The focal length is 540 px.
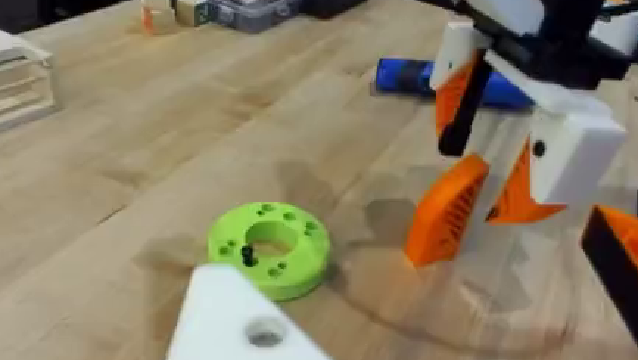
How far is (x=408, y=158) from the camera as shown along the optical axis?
532 mm

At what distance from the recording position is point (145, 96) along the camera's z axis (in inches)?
22.22

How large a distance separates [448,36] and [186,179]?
242 mm

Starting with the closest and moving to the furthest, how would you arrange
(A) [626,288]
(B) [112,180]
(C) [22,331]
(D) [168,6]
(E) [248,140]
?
(A) [626,288], (C) [22,331], (B) [112,180], (E) [248,140], (D) [168,6]

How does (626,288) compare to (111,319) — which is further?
(111,319)

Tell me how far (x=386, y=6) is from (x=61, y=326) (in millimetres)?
746

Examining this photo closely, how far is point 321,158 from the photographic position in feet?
1.680

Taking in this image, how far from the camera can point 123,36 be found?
680 millimetres

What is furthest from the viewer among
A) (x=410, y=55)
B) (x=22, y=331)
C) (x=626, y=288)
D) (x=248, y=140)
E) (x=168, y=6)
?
(x=410, y=55)

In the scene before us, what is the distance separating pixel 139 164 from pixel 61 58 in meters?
0.229

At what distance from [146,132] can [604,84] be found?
625 mm

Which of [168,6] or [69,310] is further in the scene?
[168,6]

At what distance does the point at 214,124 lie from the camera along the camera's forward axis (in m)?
0.538

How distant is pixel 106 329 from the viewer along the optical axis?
32.8 cm

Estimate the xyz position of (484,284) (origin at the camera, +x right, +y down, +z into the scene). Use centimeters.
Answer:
(12.5, 7.9, 40.0)

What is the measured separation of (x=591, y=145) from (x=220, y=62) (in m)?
0.470

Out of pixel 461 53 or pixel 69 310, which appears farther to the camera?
pixel 461 53

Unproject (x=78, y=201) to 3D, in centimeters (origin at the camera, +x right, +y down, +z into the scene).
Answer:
(-18.5, 1.7, 42.1)

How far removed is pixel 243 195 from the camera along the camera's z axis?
0.451m

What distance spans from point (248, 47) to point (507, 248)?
0.425 m

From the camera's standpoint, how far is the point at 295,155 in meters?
0.511

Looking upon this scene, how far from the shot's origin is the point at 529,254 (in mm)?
434

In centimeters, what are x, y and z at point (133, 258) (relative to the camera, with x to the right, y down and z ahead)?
(-13.0, 5.5, 37.9)
